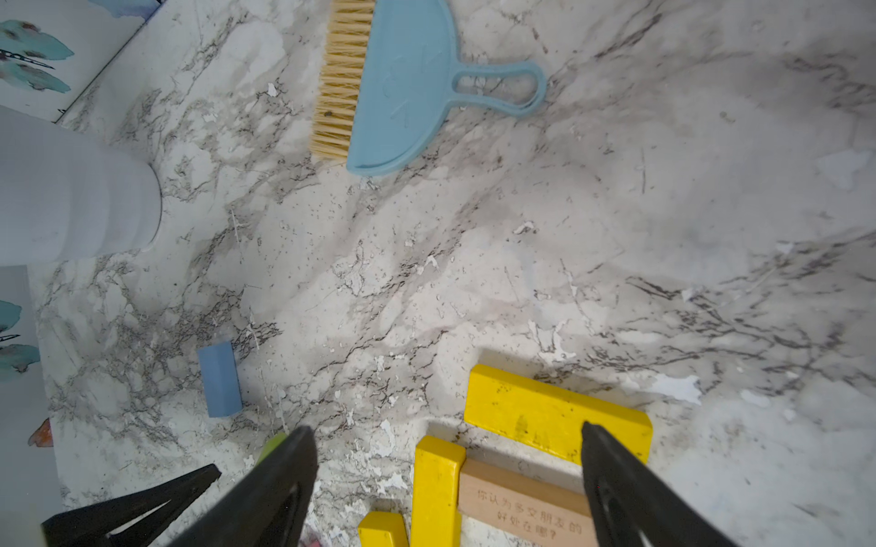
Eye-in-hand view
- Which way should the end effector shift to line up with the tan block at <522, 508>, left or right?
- Should be right.
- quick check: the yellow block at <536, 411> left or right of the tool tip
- The answer is right.
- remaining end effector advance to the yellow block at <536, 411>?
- Still 53 mm.
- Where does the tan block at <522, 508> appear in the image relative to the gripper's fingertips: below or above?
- In the image, the tan block at <522, 508> is below the gripper's fingertips.
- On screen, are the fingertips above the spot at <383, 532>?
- Yes.
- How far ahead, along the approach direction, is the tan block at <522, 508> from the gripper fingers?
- I'd say 36 mm.
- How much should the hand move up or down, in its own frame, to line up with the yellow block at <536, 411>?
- It's 48 mm down in the gripper's frame.
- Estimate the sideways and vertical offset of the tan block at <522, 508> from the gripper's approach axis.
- It's 45 mm right and 99 mm down in the gripper's frame.
